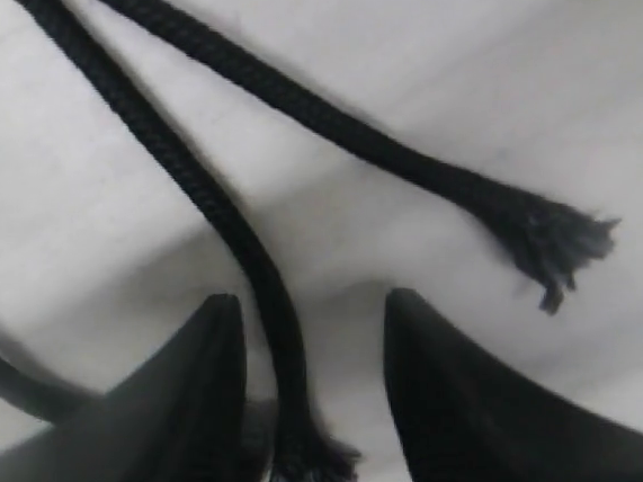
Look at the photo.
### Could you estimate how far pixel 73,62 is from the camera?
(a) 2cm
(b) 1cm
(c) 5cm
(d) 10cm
d

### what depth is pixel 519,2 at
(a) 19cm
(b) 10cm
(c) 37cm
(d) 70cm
b

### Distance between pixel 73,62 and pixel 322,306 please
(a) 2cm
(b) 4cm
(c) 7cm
c

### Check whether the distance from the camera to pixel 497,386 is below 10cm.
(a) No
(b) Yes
b

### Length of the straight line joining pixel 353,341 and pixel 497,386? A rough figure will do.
6cm

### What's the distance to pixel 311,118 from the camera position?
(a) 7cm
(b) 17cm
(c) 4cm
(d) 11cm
d

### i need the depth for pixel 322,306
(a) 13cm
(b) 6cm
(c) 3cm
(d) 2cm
a

